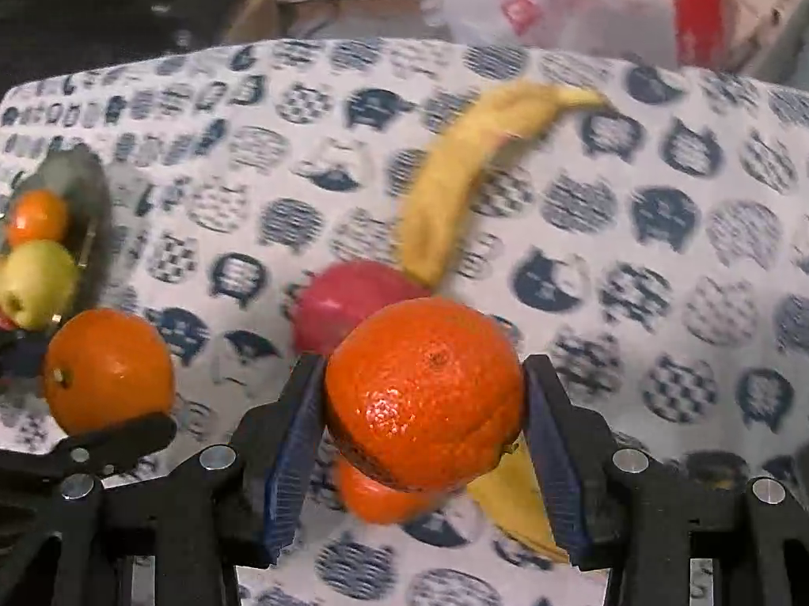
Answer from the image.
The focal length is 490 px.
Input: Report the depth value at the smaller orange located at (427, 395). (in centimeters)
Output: 9.9 centimeters
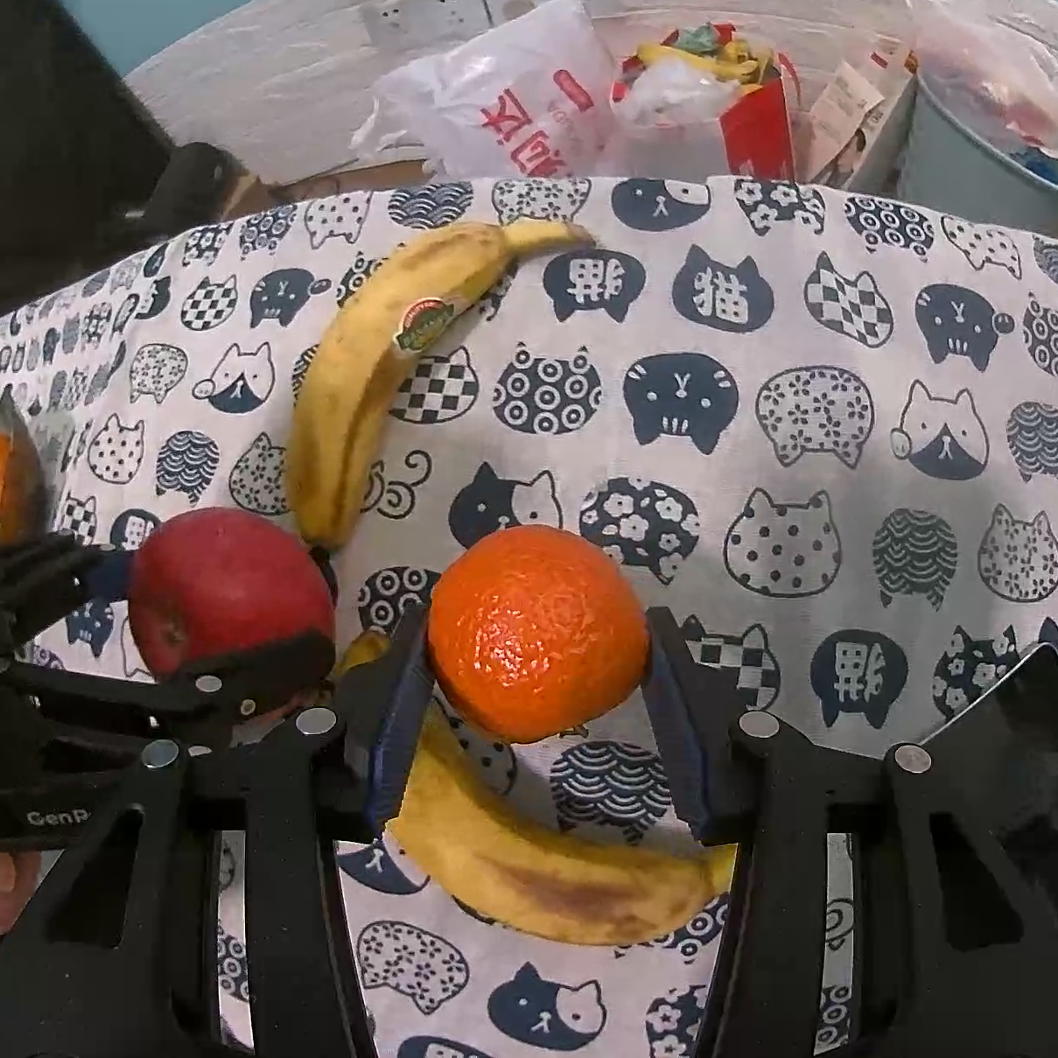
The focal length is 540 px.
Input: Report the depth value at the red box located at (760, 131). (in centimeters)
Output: 41.3 centimeters
